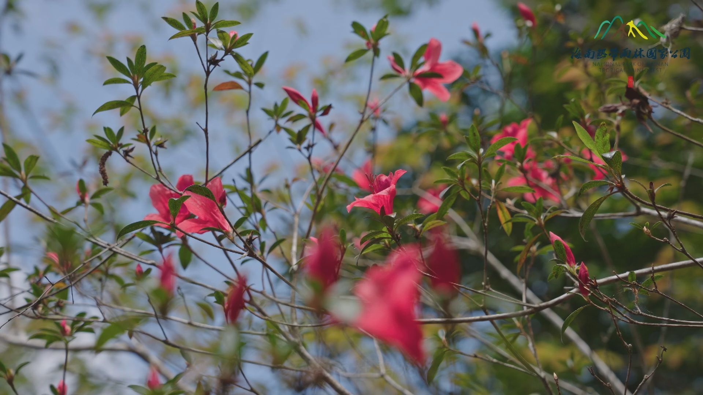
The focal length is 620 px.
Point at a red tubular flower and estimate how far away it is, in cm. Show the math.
Pixel: (393, 303)
Endpoints: (391, 254), (398, 348)
Size in pixels = sqrt((398 - 391)^2 + (348 - 254)^2) = 94 px
Real size: about 3.8 cm
Depth = focal length * real size / size in pixels = 620 * 3.8 / 94 = 25.1 cm
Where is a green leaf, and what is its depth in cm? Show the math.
Pixel: (590, 214)
Endpoints: (579, 232), (611, 192)
Size in pixels = sqrt((611 - 579)^2 + (232 - 192)^2) = 51 px
Real size: about 3.5 cm
Depth = focal length * real size / size in pixels = 620 * 3.5 / 51 = 42.5 cm
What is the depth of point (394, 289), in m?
0.25
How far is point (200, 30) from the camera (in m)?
0.47
